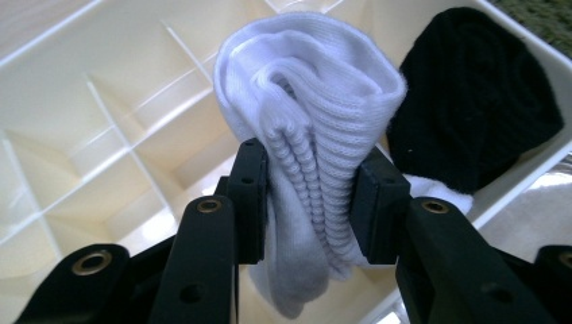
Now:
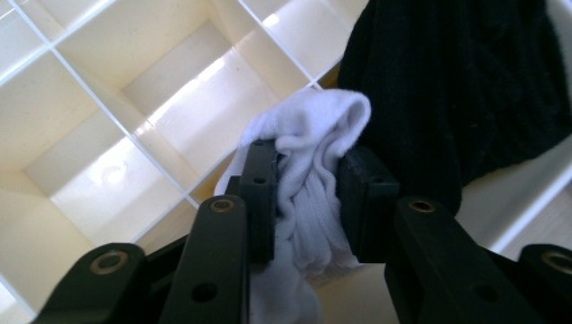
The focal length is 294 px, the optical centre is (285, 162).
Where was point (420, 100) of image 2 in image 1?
[438, 106]
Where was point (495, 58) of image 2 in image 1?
[485, 78]
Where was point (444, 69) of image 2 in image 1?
[452, 87]
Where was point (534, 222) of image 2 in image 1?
out of view
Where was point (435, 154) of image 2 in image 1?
[451, 141]
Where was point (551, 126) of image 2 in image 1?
[536, 122]
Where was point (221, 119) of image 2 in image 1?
hidden
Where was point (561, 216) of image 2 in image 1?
out of view
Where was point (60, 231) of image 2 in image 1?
hidden
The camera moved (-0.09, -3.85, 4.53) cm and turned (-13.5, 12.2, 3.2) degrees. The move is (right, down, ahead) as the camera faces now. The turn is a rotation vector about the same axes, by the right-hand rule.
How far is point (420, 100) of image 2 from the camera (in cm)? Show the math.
In image 1: (438, 106)
Lens distortion: small
Without the rotation = (438, 106) rotated by (13.5, -12.2, -3.2) degrees = (368, 30)
Disparity in y = 30 - 100 = -70 px
Pixels from centre = 30 - 162 = -132 px
Depth = (focal length * move down - pixels from centre * move ahead) / disparity = (294 * (-3.85) - (-132) * 4.53) / (-70) = (-1131.9 - (-597.96)) / (-70) = -533.94 / (-70) = 7.6 cm
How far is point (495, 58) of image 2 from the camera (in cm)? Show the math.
In image 1: (485, 78)
Lens distortion: small
Without the rotation = (485, 78) rotated by (13.5, -12.2, -3.2) degrees = (412, 1)
Disparity in x = 412 - 495 = -83 px
Pixels from centre = 412 - 285 = 127 px
Depth = (focal length * move right - pixels from centre * move ahead) / disparity = (294 * (-0.09) - 127 * 4.53) / (-83) = (-26.46 - 575.31) / (-83) = -601.77 / (-83) = 7.3 cm
